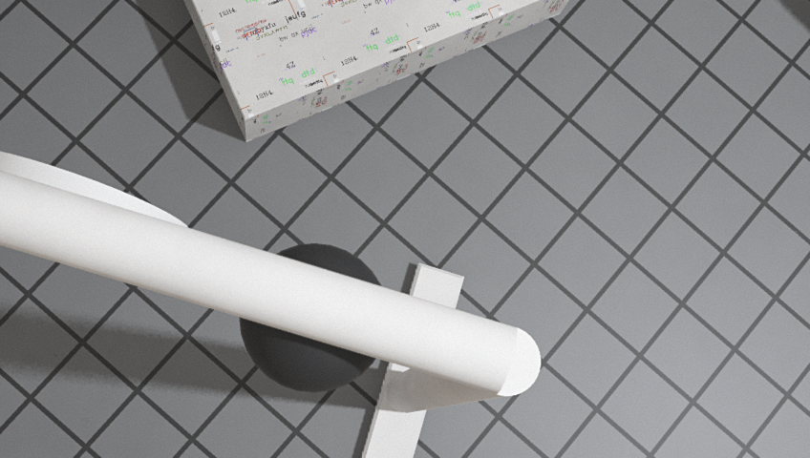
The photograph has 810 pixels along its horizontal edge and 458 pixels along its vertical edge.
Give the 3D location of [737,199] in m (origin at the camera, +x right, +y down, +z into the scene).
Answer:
(0.220, -0.019, 0.812)

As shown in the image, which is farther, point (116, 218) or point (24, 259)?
point (24, 259)

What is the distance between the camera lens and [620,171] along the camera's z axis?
31.77 inches

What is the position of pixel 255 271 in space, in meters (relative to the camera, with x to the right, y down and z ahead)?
(-0.051, 0.014, 0.420)

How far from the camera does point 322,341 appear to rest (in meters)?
0.429

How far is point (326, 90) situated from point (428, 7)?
0.081 meters

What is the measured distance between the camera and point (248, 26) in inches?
28.98

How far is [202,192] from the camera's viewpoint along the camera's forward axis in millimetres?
775

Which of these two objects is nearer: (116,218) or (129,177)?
(116,218)

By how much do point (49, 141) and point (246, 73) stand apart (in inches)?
5.50

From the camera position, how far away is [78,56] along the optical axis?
2.563 ft

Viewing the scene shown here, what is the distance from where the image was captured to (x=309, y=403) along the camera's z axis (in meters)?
0.761

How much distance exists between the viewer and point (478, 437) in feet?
2.521

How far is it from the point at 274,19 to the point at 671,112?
0.892ft

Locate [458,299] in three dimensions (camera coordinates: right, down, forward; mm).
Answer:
(34, 45, 781)

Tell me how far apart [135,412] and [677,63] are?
0.419 meters

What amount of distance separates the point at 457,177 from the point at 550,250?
0.076 metres

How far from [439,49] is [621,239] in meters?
0.171

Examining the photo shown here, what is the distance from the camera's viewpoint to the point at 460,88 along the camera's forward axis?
805 mm

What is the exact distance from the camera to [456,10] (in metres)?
0.752
